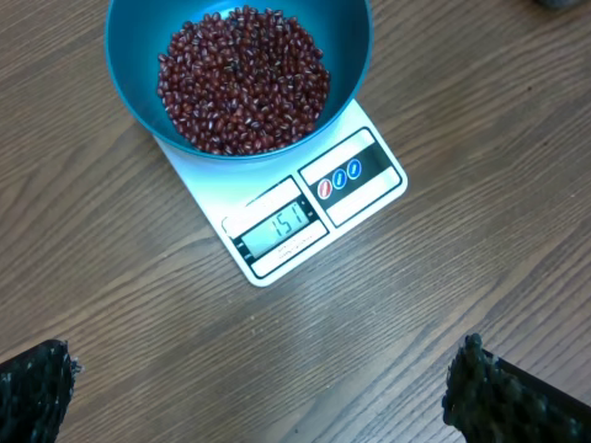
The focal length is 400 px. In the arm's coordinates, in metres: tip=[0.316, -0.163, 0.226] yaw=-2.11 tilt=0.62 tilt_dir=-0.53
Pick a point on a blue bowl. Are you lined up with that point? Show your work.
Blue bowl: at (144, 20)
Going straight down, the gripper lands at: (268, 311)
Gap right in the picture ≈ -0.087 m
Gap up in the picture ≈ 0.203 m
Picture right, in the arm's axes = (cos(yaw), sin(yaw)) = (cos(-2.11), sin(-2.11)) = (-0.513, -0.858)
Picture up, in the arm's axes = (-sin(yaw), cos(yaw)) = (0.858, -0.513)
Move = gap right × picture right + gap up × picture up = -0.087 × (-0.513, -0.858) + 0.203 × (0.858, -0.513) = (0.219, -0.029) m
New position = tip + move = (0.316, -0.163) + (0.219, -0.029) = (0.535, -0.192) m
Distance to move = √(0.219² + (-0.029)²) = 0.221 m
Lined up (within 0.02 m)? 0.221 ≥ 0.02, so no
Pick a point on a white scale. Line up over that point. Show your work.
White scale: at (283, 203)
Going straight down, the gripper lands at: (268, 311)
Gap right in the picture ≈ 0.012 m
Gap up in the picture ≈ 0.085 m
Picture right, in the arm's axes = (cos(yaw), sin(yaw)) = (cos(-2.11), sin(-2.11)) = (-0.513, -0.858)
Picture up, in the arm's axes = (-sin(yaw), cos(yaw)) = (0.858, -0.513)
Move = gap right × picture right + gap up × picture up = 0.012 × (-0.513, -0.858) + 0.085 × (0.858, -0.513) = (0.067, -0.054) m
New position = tip + move = (0.316, -0.163) + (0.067, -0.054) = (0.383, -0.217) m
Distance to move = √(0.067² + (-0.054)²) = 0.086 m
Lined up to begin with (within 0.02 m)? 0.086 ≥ 0.02, so no
